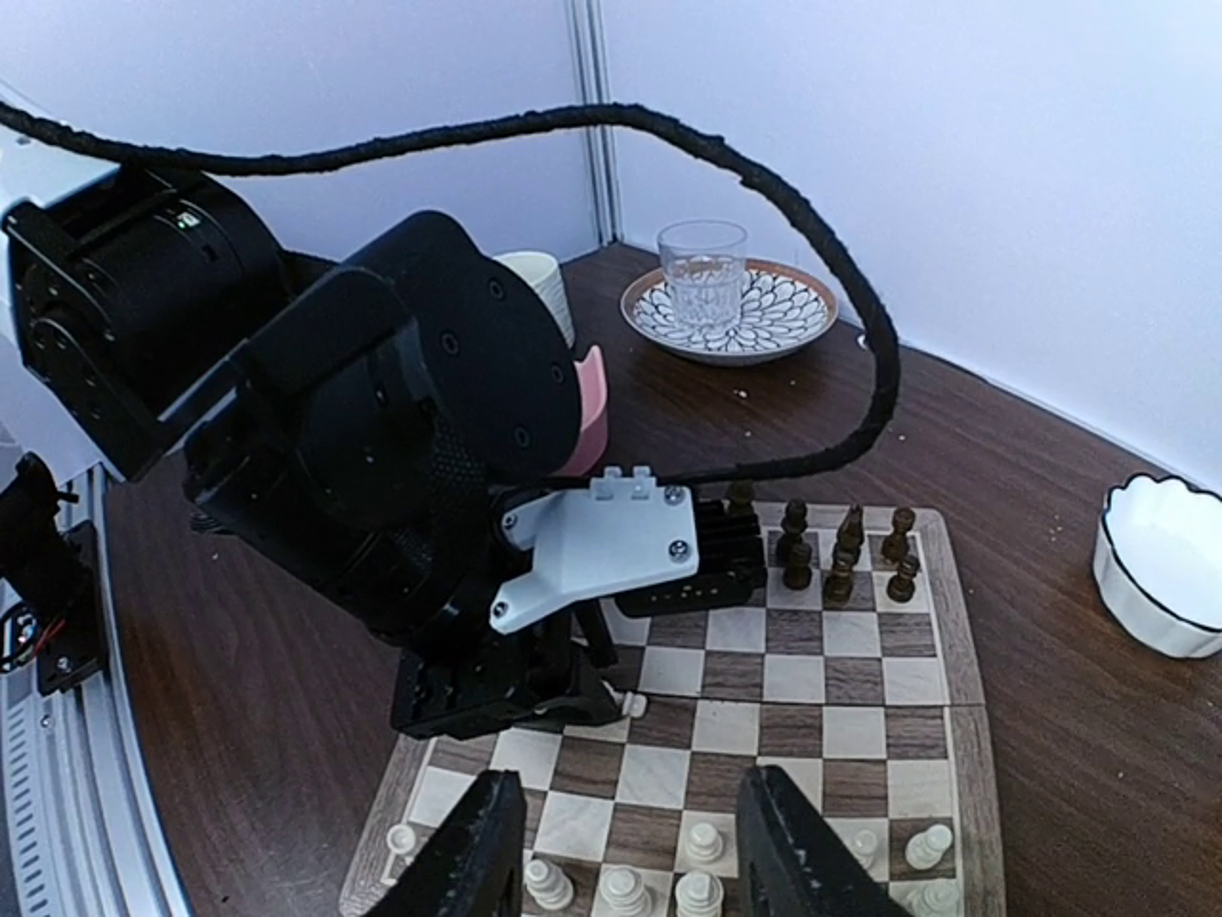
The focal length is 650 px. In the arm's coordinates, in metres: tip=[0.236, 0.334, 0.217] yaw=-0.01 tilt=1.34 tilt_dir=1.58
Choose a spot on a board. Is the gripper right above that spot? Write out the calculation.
Board: pixel (860, 696)
Spot straight below the gripper: below the image
Error right in the image: about 0.097 m
Error up in the image: about 0.117 m
Image right, in the arm's axes = (cos(yaw), sin(yaw)) = (cos(-0.01), sin(-0.01)) = (1.000, -0.010)
Image up, in the arm's axes = (-sin(yaw), cos(yaw)) = (0.010, 1.000)
Move = error right * image right + error up * image up = 0.097 * (1.000, -0.010) + 0.117 * (0.010, 1.000) = (0.098, 0.116) m
New position = tip + move = (0.236, 0.334) + (0.098, 0.116) = (0.334, 0.450) m
Distance to move = sqrt(0.098^2 + 0.116^2) = 0.152 m
Lined up (within 0.02 m)? 0.152 >= 0.02, so no
